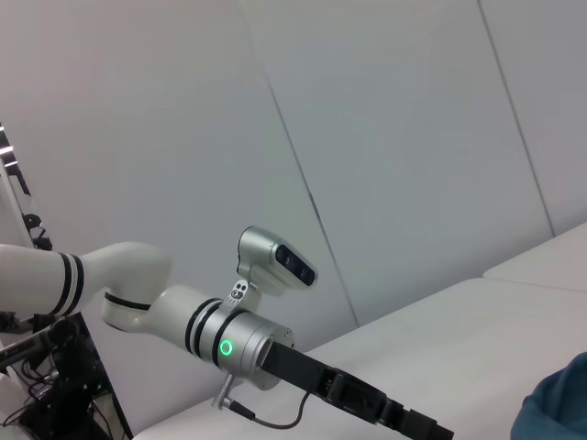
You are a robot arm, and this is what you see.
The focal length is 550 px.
> depth of the spot at (137, 394)
Report lengths in centimeters.
~92.8 cm
> the depth at the spot at (215, 46)? Report lengths in centimeters.
~91.1 cm
> Looking at this photo, is the spot at (211, 63) farther from the camera than the spot at (53, 368)?
no
> How far back from the lens is the spot at (539, 127)? Report lengths in centimeters.
~101.0 cm
> From the camera, how far is the spot at (447, 217)? Report lengths in centimeters.
~99.1 cm
> depth from camera for the spot at (329, 64)
Report lengths in centimeters.
~94.5 cm
